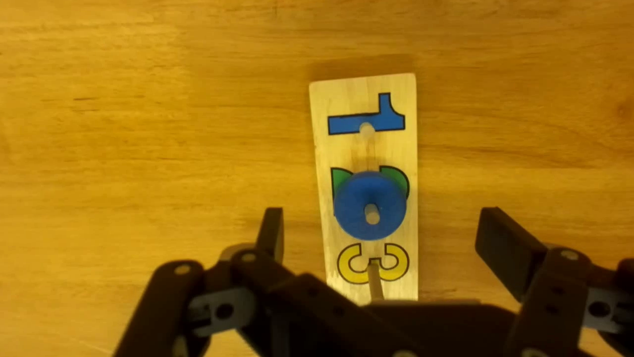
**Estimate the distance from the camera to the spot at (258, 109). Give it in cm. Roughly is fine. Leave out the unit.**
20

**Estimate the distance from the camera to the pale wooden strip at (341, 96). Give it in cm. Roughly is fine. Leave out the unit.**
19

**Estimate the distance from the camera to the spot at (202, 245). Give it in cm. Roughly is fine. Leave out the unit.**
22

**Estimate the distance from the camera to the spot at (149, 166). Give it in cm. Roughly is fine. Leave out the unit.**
21

